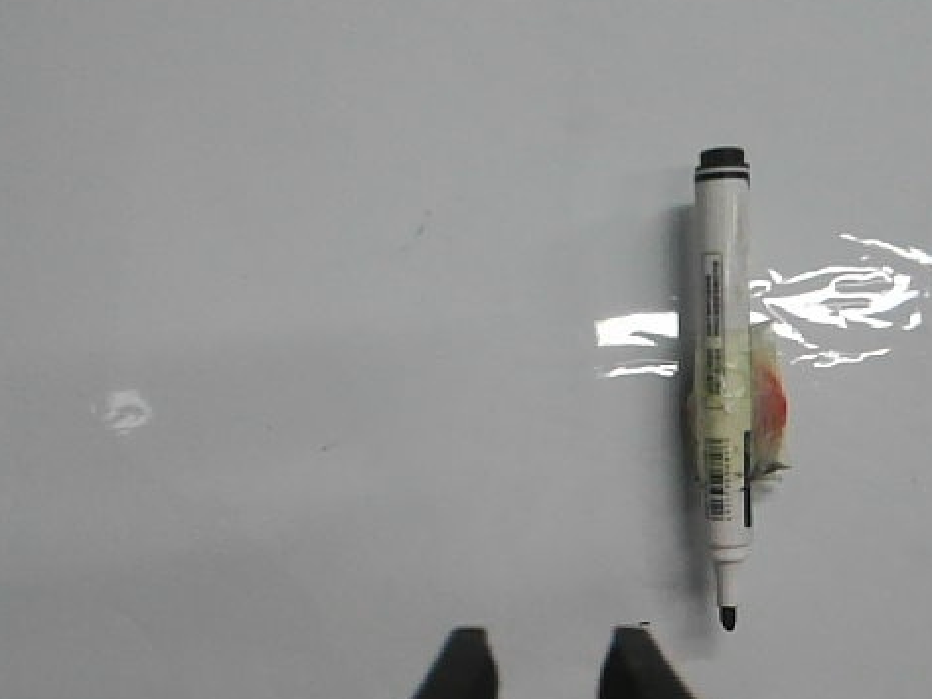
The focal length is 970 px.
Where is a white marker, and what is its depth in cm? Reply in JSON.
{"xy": [719, 261], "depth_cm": 27.0}
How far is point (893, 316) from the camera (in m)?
0.295
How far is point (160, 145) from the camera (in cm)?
29.0
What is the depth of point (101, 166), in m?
0.290
